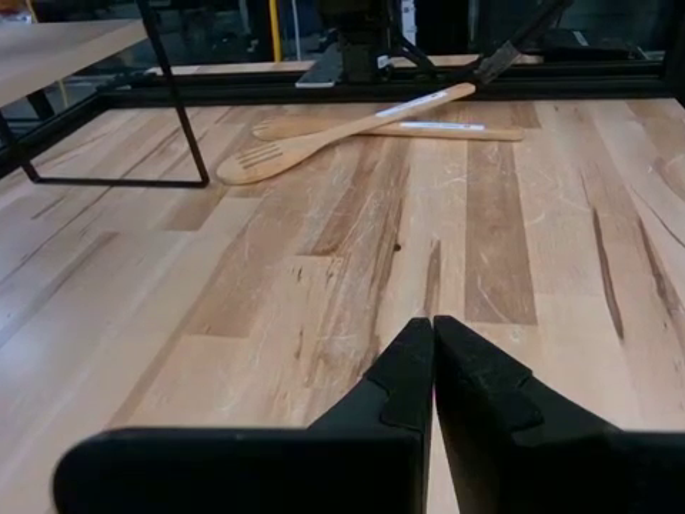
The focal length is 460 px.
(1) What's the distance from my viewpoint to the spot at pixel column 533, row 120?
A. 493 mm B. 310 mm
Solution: A. 493 mm
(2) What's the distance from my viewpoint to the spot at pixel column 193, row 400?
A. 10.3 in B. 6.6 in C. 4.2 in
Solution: A. 10.3 in
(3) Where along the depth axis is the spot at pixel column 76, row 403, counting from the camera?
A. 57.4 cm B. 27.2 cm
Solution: B. 27.2 cm
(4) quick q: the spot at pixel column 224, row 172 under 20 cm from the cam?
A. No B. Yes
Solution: A. No
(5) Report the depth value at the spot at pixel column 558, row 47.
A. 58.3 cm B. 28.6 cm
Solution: A. 58.3 cm
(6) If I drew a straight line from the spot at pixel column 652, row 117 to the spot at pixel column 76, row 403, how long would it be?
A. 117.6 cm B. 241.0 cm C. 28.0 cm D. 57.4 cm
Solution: D. 57.4 cm
